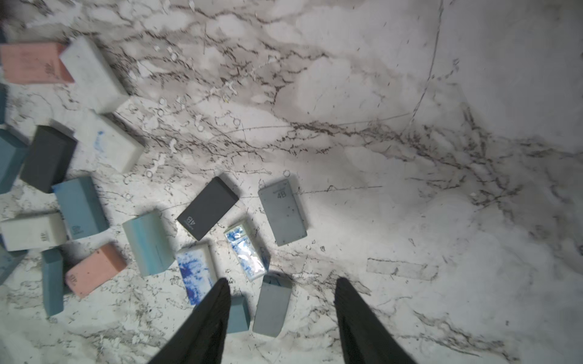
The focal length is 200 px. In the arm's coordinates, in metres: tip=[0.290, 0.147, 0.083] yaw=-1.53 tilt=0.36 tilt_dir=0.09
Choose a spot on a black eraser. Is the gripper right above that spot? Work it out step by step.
Black eraser: at (215, 199)
Going straight down, the gripper lands at: (286, 237)
Error right in the picture ≈ -0.056 m
Error up in the picture ≈ 0.027 m
Picture right, in the arm's axes = (cos(yaw), sin(yaw)) = (cos(-1.53), sin(-1.53)) = (0.041, -0.999)
Picture up, in the arm's axes = (-sin(yaw), cos(yaw)) = (0.999, 0.041)
Move = error right × picture right + error up × picture up = -0.056 × (0.041, -0.999) + 0.027 × (0.999, 0.041) = (0.025, 0.057) m
Goal = tip + move = (0.290, 0.147) + (0.025, 0.057) = (0.315, 0.204) m
Distance to move = √(0.025² + 0.057²) = 0.062 m
Lined up (within 0.02 m)? 0.062 ≥ 0.02, so no
